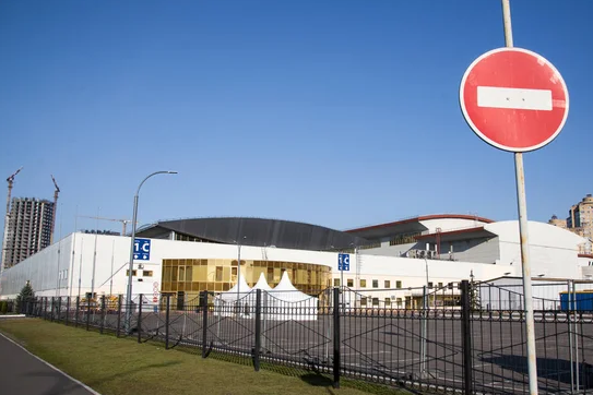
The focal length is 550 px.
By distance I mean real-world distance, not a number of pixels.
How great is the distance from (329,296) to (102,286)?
171 feet

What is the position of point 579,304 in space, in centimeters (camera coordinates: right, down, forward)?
(605, 230, 1168)

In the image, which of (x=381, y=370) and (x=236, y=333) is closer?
(x=381, y=370)

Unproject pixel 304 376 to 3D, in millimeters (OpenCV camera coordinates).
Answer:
(169, 3955, 12139)

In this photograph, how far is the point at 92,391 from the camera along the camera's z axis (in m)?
10.8

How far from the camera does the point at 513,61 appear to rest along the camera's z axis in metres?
3.86

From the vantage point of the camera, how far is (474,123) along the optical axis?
372cm

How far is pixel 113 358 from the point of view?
1604 centimetres

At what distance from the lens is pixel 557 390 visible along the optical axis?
8943 mm

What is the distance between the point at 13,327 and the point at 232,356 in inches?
839

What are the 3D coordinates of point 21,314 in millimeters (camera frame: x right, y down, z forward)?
(-25835, 11034, 52361)

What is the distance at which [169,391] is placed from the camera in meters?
10.6

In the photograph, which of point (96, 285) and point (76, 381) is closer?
point (76, 381)

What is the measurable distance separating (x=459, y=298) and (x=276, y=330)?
23.1 ft

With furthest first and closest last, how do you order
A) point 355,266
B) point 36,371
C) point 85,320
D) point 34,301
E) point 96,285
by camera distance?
point 355,266 → point 96,285 → point 34,301 → point 85,320 → point 36,371

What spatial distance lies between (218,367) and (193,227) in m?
63.9

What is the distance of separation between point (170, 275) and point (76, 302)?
30.0 metres

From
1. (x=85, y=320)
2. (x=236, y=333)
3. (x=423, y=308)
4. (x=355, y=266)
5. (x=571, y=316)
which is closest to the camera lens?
(x=571, y=316)

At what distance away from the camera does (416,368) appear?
13.1m

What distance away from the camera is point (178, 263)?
6122 centimetres

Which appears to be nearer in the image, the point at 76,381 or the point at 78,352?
the point at 76,381

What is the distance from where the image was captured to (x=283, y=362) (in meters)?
13.8

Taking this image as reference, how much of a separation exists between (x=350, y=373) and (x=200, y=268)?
50980 mm
